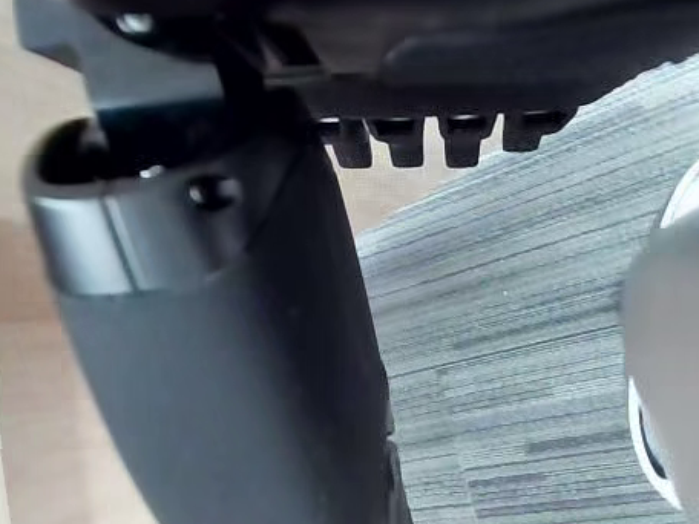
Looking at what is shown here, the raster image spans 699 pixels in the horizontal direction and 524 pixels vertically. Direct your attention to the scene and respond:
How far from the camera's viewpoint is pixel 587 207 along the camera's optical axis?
544 millimetres

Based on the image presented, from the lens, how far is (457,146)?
0.11m

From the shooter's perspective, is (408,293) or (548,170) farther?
(408,293)

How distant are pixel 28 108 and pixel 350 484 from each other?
0.27m

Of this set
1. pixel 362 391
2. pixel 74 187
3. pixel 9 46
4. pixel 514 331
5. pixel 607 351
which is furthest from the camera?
pixel 514 331

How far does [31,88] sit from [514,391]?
1.839 ft

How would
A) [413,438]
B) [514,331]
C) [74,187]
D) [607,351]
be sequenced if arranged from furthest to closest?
[413,438]
[514,331]
[607,351]
[74,187]

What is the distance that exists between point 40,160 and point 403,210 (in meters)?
0.63

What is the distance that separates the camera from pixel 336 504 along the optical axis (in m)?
0.07

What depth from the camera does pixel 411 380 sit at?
658 millimetres

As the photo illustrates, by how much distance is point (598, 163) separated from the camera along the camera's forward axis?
0.54 metres

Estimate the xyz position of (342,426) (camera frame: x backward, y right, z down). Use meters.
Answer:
(-0.072, -0.001, 0.025)

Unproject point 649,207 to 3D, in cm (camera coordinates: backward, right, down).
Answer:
(-50.9, 35.7, -6.4)

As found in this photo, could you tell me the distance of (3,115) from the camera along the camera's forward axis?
25.7 centimetres

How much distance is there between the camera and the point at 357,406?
0.07m

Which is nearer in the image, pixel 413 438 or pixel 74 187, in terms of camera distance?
pixel 74 187

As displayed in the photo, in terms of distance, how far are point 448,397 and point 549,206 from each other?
291 mm

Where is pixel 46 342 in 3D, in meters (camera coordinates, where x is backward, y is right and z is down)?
(-0.677, -0.393, 0.104)

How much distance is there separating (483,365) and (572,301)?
144 mm

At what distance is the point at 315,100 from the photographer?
0.07 m

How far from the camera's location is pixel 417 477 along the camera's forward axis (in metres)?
0.65

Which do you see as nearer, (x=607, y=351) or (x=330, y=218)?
(x=330, y=218)

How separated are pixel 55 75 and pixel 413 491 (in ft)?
2.03
